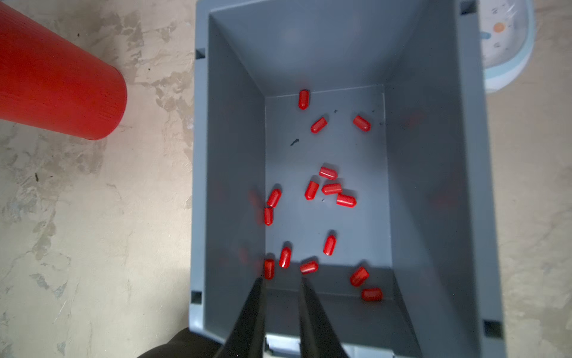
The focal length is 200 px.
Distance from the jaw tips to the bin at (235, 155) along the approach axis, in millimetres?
89 millimetres
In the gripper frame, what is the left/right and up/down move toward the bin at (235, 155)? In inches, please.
left 1.6 inches and up 1.2 inches
